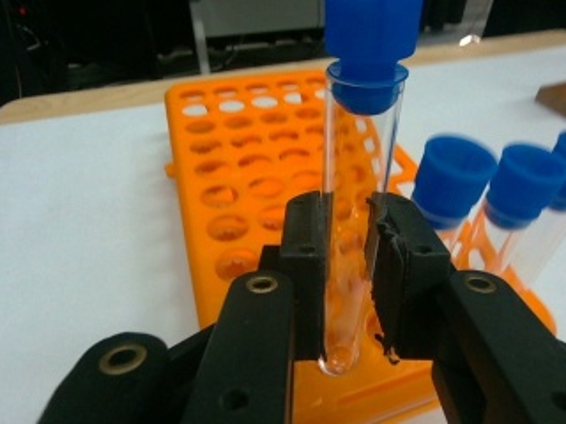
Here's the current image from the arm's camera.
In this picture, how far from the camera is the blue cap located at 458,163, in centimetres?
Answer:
9 centimetres
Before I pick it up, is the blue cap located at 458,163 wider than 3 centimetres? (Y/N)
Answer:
N
